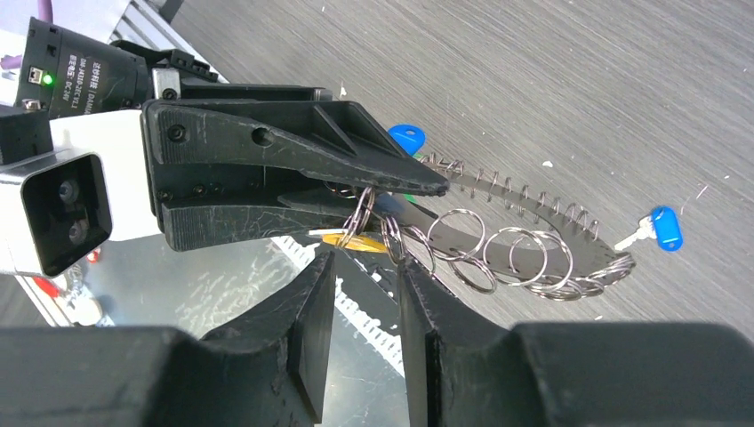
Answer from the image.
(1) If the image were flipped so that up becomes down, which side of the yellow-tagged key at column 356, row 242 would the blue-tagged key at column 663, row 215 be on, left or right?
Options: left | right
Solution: right
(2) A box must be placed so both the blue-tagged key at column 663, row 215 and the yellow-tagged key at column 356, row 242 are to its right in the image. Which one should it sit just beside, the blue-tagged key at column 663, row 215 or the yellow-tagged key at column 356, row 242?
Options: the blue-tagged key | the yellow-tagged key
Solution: the yellow-tagged key
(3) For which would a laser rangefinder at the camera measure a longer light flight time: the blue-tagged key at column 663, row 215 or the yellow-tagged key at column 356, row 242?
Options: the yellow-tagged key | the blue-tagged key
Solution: the blue-tagged key
